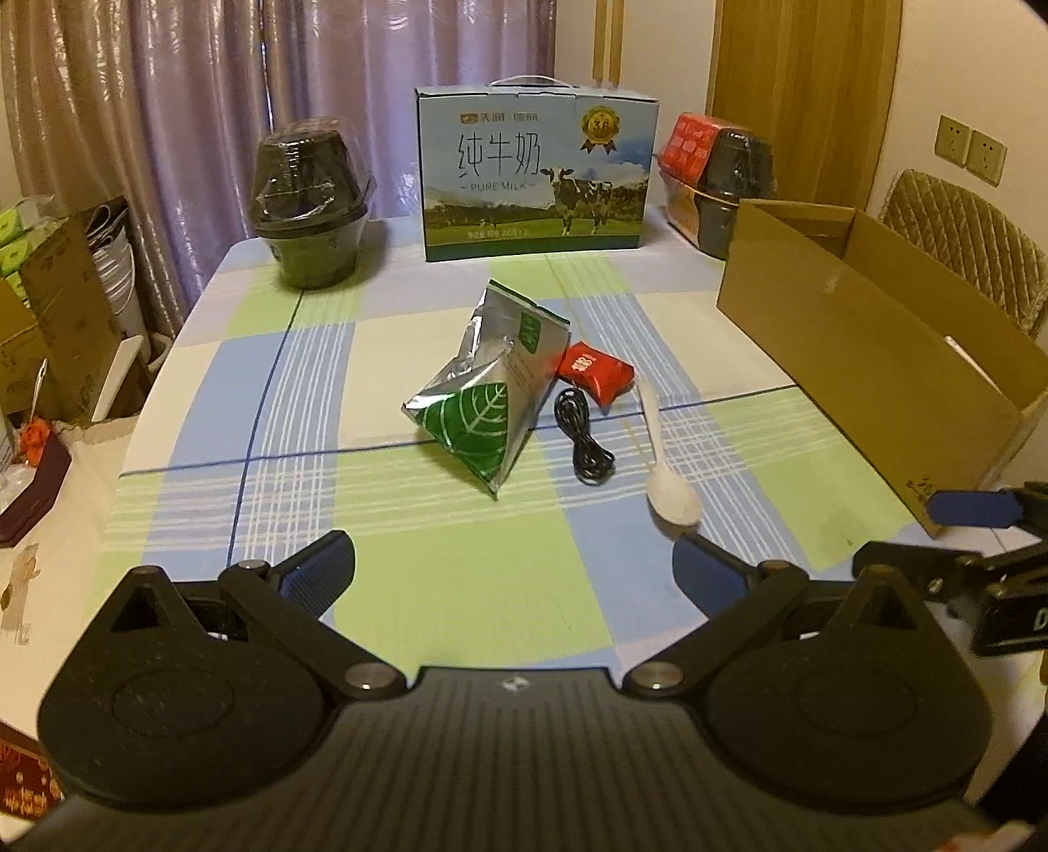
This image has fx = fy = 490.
[request] What's the span of the small red packet near column 597, row 375 along its longest direction (centimetres)? Roughly is fine. Spell it out.
[reply] six centimetres
[request] Quick check: how far is the open cardboard box near column 872, row 348 from the blue milk carton near column 534, row 174 (centimetres)? Roughly is fine. Spell it out.
[reply] thirty-nine centimetres
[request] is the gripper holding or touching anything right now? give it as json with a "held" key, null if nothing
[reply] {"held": null}
[request] What's the depth to the open cardboard box near column 872, row 348 (centimetres)? Roughly is fine. Spell it out.
[reply] thirty-one centimetres
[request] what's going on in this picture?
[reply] a black gripper faces a table with a checked cloth, with a few small items in the middle and boxes and wrapped bowls around them.
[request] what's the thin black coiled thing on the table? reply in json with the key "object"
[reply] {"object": "bundled black cable"}
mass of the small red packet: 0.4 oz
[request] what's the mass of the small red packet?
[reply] 0.4 oz
